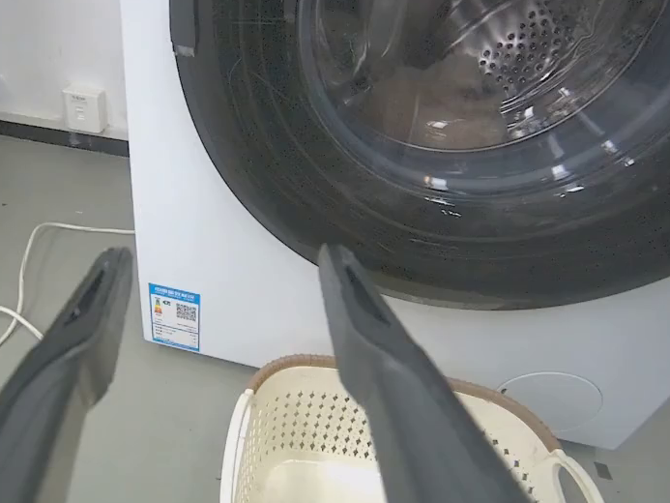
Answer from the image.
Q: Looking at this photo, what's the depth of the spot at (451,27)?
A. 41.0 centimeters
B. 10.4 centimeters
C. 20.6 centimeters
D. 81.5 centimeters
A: A
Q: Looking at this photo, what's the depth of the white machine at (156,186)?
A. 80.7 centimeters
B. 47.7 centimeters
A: B
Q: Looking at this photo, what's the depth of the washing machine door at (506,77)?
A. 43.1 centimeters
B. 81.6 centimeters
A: A
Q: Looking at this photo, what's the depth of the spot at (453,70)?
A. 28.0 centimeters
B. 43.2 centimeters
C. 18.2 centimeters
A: B
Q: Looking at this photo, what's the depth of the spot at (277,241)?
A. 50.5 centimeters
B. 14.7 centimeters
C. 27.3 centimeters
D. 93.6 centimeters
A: A
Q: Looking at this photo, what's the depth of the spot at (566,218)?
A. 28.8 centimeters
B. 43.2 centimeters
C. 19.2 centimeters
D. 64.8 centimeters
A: B
